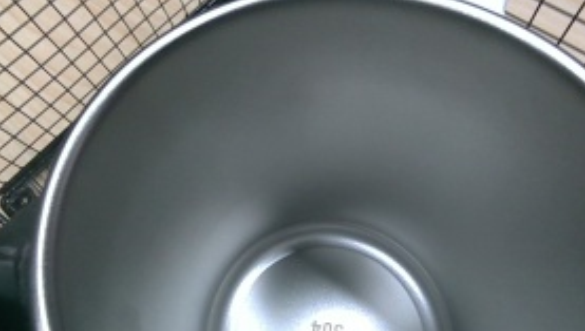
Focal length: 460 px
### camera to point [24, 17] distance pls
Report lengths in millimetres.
It's roughly 323 mm from the lens.

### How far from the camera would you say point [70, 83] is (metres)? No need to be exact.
0.30 m from the camera.

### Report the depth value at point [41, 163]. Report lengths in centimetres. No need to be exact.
Its depth is about 27 cm.

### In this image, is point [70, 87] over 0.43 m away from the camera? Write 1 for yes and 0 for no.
0

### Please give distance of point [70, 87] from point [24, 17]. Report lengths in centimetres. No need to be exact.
Approximately 9 cm.

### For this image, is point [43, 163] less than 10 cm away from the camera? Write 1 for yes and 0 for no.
0

